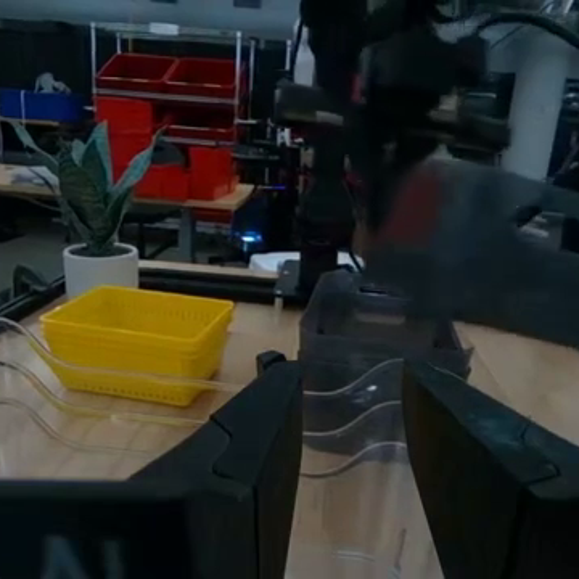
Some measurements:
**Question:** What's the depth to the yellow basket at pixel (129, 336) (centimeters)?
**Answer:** 47cm.

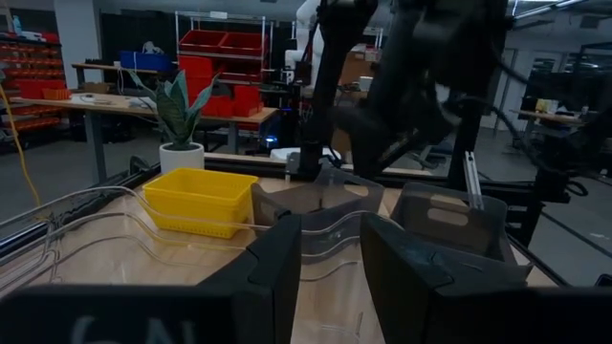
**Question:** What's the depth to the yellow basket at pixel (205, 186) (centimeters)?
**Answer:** 58cm.

